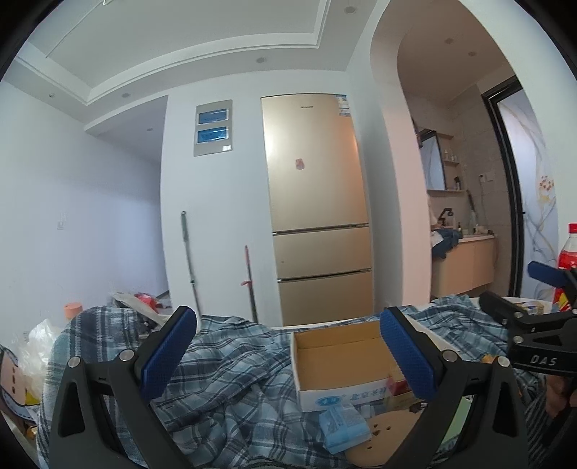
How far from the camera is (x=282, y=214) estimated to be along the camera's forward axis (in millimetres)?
1137

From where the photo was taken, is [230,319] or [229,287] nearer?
[230,319]

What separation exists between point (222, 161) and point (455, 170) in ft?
7.16

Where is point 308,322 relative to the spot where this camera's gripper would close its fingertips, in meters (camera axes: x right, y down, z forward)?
(0.108, 0.401, 1.032)

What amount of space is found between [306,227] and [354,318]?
1.887 ft

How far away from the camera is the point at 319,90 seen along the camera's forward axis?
1.62 m

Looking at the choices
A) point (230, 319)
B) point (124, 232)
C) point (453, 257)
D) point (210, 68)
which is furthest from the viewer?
point (124, 232)

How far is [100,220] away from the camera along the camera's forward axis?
6.730 ft

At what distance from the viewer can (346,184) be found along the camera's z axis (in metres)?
1.14

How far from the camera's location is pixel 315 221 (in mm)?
1143

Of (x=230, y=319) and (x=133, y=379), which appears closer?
(x=133, y=379)

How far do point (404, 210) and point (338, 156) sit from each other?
1.740ft

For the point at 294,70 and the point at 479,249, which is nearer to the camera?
the point at 479,249

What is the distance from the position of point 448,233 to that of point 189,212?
1.93 metres

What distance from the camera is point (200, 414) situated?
19.1cm

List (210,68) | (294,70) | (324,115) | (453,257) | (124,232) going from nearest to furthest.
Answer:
(324,115), (453,257), (210,68), (294,70), (124,232)

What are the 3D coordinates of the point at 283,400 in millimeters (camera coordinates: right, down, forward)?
(-7, 211, 245)

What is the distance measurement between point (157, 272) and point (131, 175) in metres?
1.61

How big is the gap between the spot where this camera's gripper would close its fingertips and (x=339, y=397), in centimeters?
18.4

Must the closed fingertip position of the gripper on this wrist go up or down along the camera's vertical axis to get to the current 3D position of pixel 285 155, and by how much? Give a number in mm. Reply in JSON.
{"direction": "up", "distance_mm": 505}

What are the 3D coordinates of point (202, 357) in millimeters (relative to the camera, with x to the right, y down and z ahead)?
(-137, 182, 300)

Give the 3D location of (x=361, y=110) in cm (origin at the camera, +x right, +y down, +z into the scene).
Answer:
(60.0, -108.8, 151.7)

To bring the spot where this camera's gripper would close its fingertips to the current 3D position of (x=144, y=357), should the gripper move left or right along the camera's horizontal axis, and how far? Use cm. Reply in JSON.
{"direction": "left", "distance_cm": 5.4}

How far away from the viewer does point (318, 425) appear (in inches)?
7.76

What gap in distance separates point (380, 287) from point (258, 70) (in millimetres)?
2179

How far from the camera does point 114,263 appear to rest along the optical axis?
7.434ft

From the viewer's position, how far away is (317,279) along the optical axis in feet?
3.78
